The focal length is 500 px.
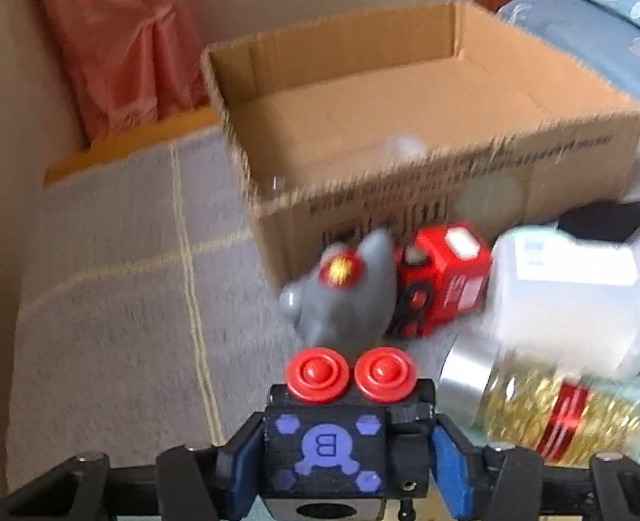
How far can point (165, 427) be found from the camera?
9.04 inches

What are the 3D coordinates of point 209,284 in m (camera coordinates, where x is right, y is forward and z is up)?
(-0.067, 0.293, -0.014)

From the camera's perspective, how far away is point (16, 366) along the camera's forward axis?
0.862ft

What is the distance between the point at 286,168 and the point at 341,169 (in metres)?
0.038

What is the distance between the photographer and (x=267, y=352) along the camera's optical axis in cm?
25.5

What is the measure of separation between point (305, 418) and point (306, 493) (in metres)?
0.021

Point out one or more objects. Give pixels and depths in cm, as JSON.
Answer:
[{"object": "white bottle", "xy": [577, 299], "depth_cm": 18.5}, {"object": "red cube", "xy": [444, 279], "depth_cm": 22.1}, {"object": "open cardboard box", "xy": [424, 172], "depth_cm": 23.0}, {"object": "grey checked blanket", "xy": [118, 286], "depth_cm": 30.0}, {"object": "grey toy", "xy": [341, 292], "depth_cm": 19.1}, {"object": "black toy cube", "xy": [324, 459], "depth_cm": 12.3}]

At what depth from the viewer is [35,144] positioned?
0.574 m

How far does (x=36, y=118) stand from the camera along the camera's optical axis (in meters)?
0.594

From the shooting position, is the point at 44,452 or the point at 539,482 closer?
the point at 539,482

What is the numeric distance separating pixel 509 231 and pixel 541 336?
101 millimetres

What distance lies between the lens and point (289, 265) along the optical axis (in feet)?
0.790

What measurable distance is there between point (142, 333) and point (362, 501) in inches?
7.61

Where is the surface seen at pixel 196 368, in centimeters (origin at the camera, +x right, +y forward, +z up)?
(-6.6, 25.2, -5.6)

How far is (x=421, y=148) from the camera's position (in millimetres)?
339

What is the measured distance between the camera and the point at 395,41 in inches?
17.08

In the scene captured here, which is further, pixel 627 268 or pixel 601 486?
pixel 627 268

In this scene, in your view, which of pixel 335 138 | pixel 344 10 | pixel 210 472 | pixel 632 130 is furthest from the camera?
pixel 344 10
